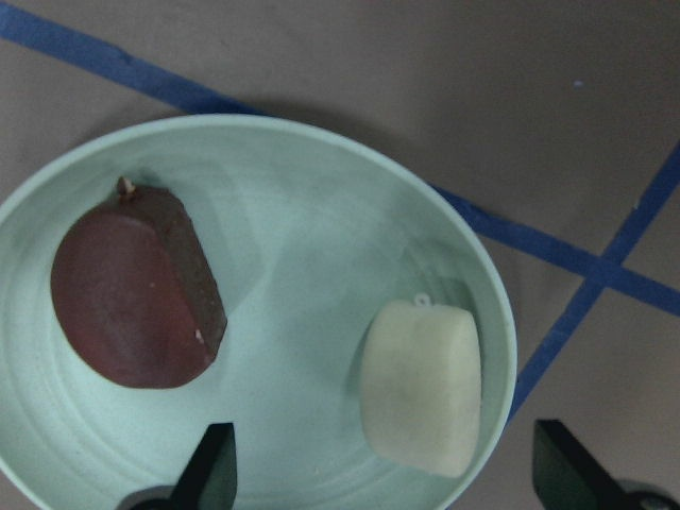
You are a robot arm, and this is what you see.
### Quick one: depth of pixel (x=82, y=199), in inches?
6.4 inches

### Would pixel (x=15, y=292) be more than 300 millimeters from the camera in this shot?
no

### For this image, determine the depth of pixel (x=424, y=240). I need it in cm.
17.5 centimeters

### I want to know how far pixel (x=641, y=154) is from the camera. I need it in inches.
7.0 inches

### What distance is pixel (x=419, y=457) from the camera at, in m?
0.174 meters

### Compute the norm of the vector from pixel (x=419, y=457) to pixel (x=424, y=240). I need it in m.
0.077 meters

